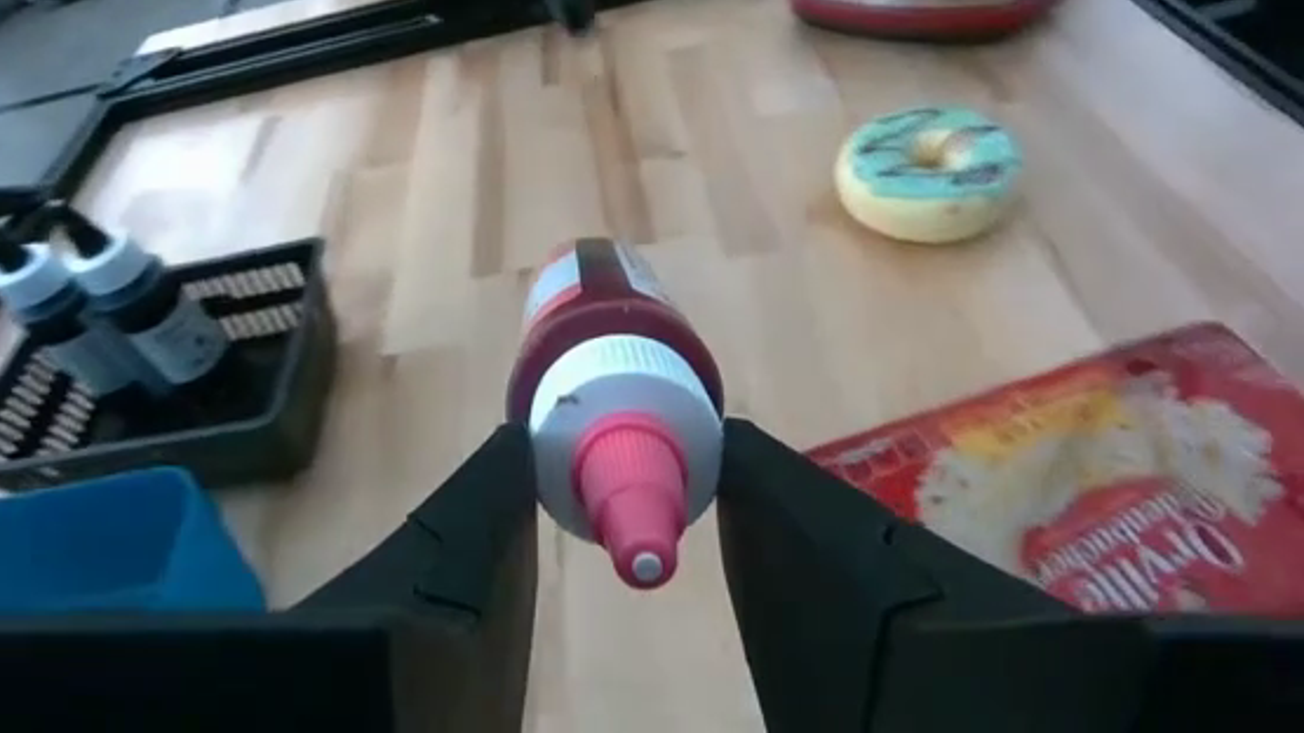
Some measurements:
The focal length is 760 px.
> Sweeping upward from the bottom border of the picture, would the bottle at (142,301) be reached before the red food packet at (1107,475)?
no
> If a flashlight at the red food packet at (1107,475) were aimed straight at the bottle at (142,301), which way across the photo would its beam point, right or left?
left
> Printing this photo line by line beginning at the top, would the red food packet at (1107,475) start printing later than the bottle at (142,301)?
yes
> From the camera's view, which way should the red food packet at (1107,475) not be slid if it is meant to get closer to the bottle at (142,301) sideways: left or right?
right
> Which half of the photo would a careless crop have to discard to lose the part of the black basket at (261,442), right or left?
left
